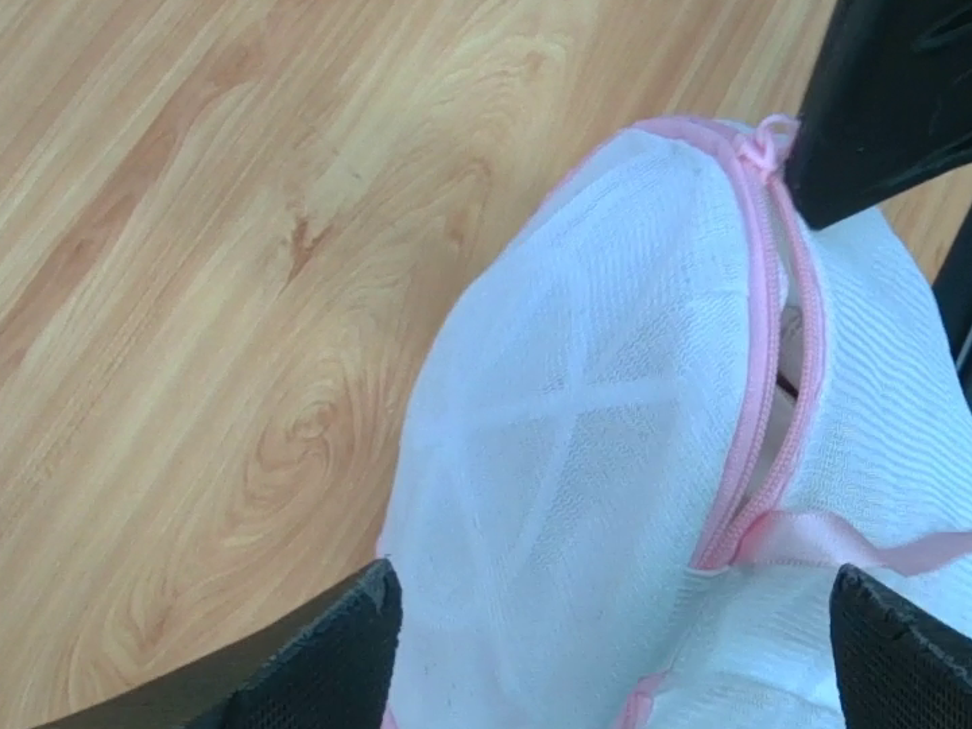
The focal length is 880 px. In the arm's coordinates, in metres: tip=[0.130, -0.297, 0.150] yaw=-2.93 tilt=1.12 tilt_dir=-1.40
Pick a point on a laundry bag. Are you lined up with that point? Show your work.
Laundry bag: pixel (692, 435)
Going straight down, the gripper lands at: (608, 594)
Offset right in the image ≈ 0.013 m
Offset up in the image ≈ 0.025 m
Image right, in the arm's axes = (cos(yaw), sin(yaw)) = (cos(-2.93), sin(-2.93)) = (-0.978, -0.210)
Image up, in the arm's axes = (-sin(yaw), cos(yaw)) = (0.210, -0.978)
Move = offset right * image right + offset up * image up = 0.013 * (-0.978, -0.210) + 0.025 * (0.210, -0.978) = (-0.007, -0.027) m
Goal = tip + move = (0.130, -0.297) + (-0.007, -0.027) = (0.123, -0.324) m
Length of the move = sqrt((-0.007)^2 + (-0.027)^2) = 0.028 m
Lined up (within 0.02 m)? 0.028 >= 0.02, so no
